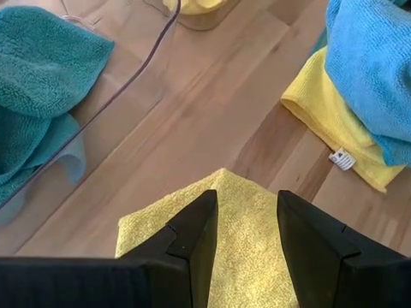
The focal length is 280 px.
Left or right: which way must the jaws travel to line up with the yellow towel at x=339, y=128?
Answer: Right
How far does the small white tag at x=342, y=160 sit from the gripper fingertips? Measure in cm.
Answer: Approximately 20.9 cm
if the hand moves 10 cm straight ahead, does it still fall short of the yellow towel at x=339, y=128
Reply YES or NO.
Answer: YES
